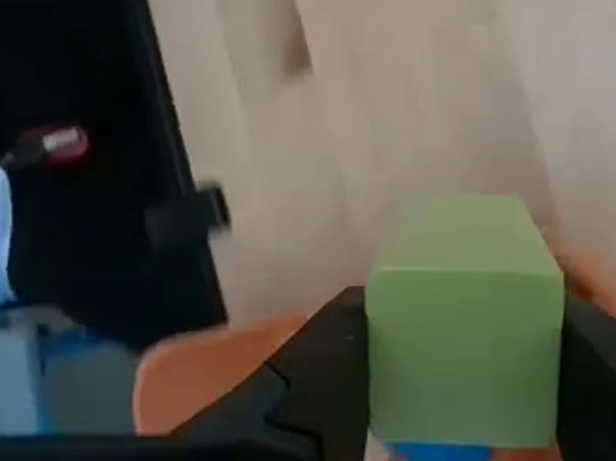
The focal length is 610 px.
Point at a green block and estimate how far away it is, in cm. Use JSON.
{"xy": [466, 281], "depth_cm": 8.9}
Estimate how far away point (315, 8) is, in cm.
28.6
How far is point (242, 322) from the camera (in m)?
0.33
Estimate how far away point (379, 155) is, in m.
0.28
